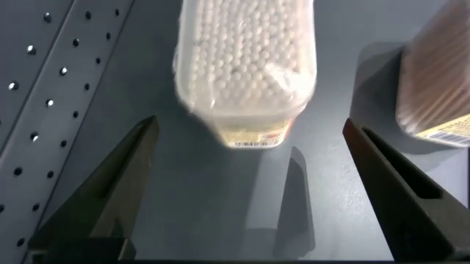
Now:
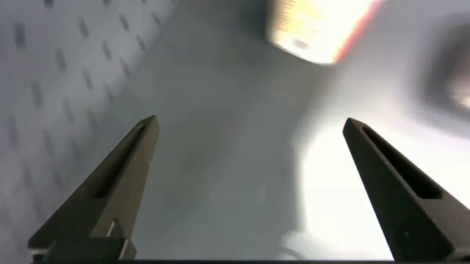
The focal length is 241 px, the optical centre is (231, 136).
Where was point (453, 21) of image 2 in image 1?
[386, 45]
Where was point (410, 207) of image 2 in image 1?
on the gripper
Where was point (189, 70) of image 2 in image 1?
hidden
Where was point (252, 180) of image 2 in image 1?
out of view
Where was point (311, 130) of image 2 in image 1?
[270, 200]
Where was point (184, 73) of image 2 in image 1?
hidden
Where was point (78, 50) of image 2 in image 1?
out of view
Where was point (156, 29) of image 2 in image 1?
[81, 125]
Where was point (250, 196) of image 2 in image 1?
out of view
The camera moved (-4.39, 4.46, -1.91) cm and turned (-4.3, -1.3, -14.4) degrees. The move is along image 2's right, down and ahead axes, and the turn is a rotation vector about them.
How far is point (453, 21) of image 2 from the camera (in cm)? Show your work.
In image 1: (386, 45)
Lens distortion: small
Without the rotation = (386, 45) rotated by (4.3, 1.3, 14.4) degrees = (419, 67)
Parallax in y = 67 - 21 = 46 px
Pixels from centre = 67 - 136 = -69 px
Depth = (focal length * move down - pixels from centre * move ahead) / parallax = (241 * 4.46 - (-69) * (-1.91)) / 46 = (1074.86 - 131.79) / 46 = 943.07 / 46 = 20.5 cm
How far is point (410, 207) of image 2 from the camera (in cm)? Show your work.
In image 1: it moves with the camera, so can't triangulate
Depth by eye ≈ 8.0 cm
